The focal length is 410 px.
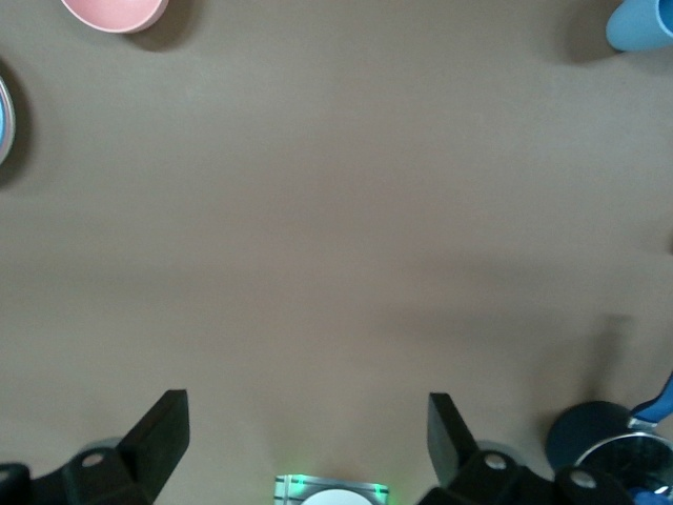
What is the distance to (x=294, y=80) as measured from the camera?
0.53 meters

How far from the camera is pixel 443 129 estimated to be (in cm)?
54.2

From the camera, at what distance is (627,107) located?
531mm

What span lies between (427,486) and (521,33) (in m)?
0.70

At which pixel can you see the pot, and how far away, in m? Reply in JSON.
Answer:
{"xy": [608, 444], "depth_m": 0.563}

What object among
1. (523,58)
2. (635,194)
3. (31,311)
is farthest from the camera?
(31,311)

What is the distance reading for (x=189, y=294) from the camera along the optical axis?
1.999 feet

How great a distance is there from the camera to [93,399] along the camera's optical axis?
659mm

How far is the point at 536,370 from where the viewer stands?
627 mm

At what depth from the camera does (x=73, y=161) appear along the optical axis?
0.57 meters

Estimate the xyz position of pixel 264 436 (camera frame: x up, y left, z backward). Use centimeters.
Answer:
(-30.0, 12.3, -66.8)

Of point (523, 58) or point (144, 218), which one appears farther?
point (144, 218)

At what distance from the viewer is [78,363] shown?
644mm

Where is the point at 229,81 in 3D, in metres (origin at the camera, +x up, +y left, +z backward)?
(0.227, 0.144, -0.533)

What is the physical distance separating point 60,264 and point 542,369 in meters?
0.75

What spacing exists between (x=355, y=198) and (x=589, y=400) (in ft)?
1.60

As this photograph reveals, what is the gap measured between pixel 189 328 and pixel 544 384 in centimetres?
55.8

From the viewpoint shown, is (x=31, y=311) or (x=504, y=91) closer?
(x=504, y=91)
